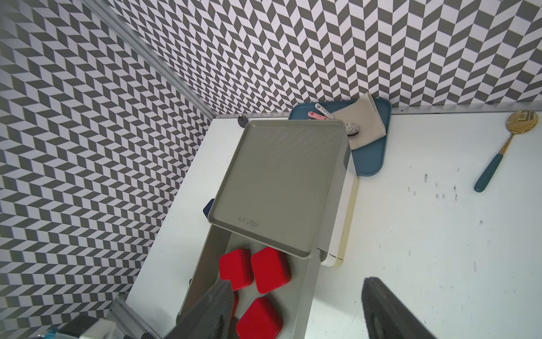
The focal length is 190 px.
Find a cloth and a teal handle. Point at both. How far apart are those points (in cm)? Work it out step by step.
Cloth: pixel (360, 113), depth ~ 50.4 cm
Teal handle: pixel (480, 185), depth ~ 36.0 cm
Difference in the image plane ~ 24.3 cm
Depth difference = 50.4 - 36.0 = 14.4 cm
Total distance = sqrt(difference in the image plane**2 + depth difference**2) = sqrt(24.3**2 + 14.4**2) = 28.2 cm
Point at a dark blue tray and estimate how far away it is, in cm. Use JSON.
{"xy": [367, 156], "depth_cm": 47.6}
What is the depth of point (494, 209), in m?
0.345
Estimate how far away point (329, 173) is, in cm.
25.9
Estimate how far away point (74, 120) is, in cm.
51.8
